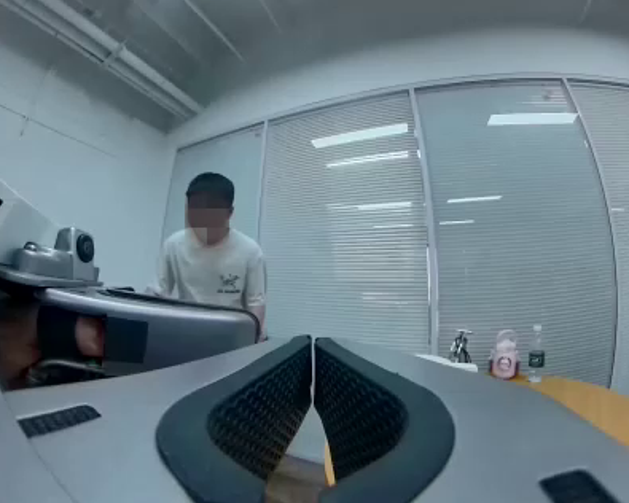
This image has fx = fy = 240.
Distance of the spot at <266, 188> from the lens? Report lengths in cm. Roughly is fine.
approximately 152 cm

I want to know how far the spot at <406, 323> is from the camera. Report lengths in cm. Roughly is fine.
approximately 116 cm

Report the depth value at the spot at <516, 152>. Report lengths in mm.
approximately 988 mm

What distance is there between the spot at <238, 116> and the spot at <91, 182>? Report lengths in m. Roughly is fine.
approximately 1.28 m

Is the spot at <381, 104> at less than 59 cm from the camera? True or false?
false

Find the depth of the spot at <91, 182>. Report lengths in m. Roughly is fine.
approximately 1.39 m

